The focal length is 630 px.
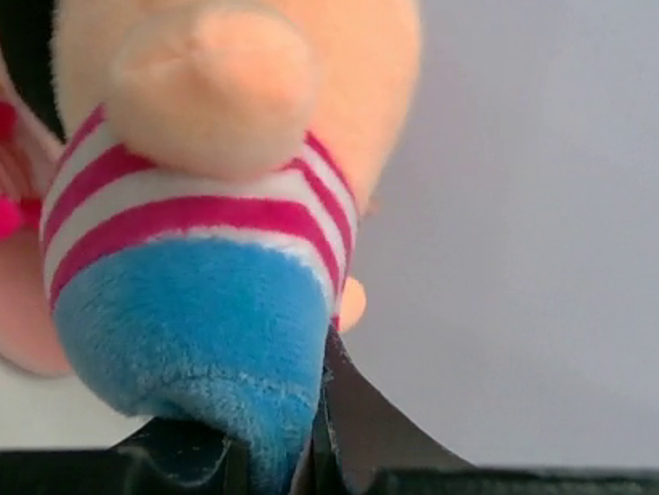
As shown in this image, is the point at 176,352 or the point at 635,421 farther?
the point at 635,421

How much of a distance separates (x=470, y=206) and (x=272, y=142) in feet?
1.743

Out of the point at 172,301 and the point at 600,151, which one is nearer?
the point at 172,301

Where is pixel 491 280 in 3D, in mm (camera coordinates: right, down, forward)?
(159, 33, 629)

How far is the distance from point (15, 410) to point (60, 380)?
0.229ft

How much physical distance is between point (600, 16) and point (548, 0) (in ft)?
0.160

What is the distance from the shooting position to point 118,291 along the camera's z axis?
0.343 ft

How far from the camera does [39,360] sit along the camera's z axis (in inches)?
22.76

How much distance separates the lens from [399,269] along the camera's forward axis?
2.144 feet

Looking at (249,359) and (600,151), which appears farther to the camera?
(600,151)

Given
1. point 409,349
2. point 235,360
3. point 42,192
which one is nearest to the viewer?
point 235,360

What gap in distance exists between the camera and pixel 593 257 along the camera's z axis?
60.1 cm

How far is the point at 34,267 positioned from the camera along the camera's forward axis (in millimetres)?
623

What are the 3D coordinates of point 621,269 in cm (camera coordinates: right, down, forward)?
(27.1, 2.0, 59.5)

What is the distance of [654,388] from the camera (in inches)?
23.26

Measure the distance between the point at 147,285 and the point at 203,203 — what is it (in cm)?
2.0

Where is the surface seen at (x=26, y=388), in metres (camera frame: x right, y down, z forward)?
(-0.286, 0.133, 0.580)

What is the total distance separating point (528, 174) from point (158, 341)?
569mm

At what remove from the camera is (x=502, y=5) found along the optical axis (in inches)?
24.09

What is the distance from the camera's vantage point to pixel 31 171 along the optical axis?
1.899 ft

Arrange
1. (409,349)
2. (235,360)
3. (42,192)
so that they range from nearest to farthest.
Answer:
(235,360) < (42,192) < (409,349)

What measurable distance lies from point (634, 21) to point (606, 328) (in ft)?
0.931

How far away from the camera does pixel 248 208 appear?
0.116 metres
